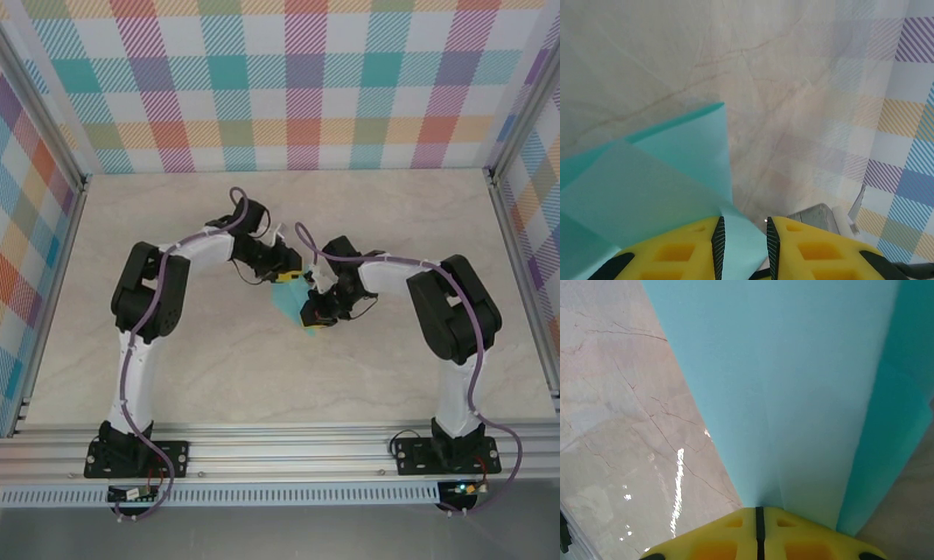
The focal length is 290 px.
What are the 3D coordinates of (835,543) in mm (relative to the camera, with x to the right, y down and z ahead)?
(20, 28, 66)

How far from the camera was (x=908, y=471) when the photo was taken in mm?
58

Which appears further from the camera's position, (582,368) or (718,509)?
(582,368)

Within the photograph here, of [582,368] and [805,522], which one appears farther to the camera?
[582,368]

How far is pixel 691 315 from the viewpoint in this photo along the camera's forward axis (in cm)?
8.3

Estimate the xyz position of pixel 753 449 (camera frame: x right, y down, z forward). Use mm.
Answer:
(2, 9, 85)

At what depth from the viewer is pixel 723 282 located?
0.071 metres

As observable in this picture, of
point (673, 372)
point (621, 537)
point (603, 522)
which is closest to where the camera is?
point (673, 372)

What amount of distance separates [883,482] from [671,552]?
0.049m

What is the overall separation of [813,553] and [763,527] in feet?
0.045

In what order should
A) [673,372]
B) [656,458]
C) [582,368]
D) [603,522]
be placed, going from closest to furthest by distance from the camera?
[673,372] → [656,458] → [582,368] → [603,522]

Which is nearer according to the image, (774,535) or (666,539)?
(774,535)

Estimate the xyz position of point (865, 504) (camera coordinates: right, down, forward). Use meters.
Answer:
(0.028, 0.020, 0.067)

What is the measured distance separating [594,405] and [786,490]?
0.125 m

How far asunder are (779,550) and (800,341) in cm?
4.7

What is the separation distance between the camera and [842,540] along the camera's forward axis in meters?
0.067

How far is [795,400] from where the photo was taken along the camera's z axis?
0.069 metres

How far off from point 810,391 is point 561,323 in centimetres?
14.6

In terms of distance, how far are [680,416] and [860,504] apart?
0.224 ft

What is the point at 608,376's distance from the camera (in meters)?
0.135

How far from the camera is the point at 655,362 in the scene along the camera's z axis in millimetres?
105

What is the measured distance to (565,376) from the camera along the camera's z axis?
175mm

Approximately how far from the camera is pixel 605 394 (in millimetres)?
143
